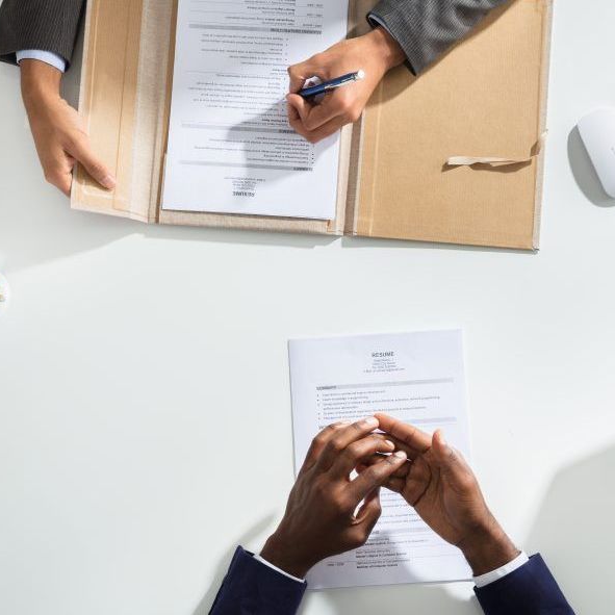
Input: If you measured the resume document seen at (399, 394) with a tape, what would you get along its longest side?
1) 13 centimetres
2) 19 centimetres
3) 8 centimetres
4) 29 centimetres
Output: 4)
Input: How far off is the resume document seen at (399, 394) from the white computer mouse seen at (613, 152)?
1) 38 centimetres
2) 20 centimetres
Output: 1)
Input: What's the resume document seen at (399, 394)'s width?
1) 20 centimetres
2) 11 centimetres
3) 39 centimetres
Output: 1)
